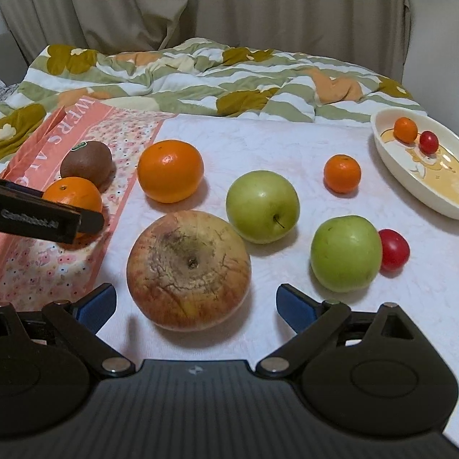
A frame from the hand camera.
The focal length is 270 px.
Query: which of the cherry tomato near (393, 249) and the large reddish apple near (188, 270) does the camera see from farther away
Result: the cherry tomato
Query: With the gripper opened to 9 centimeters, will the large reddish apple near (188, 270) fit between the fingers?
Result: yes
Query: How far back from the lens is the small mandarin near (342, 173), in centimeters?
Result: 21.5 centimeters
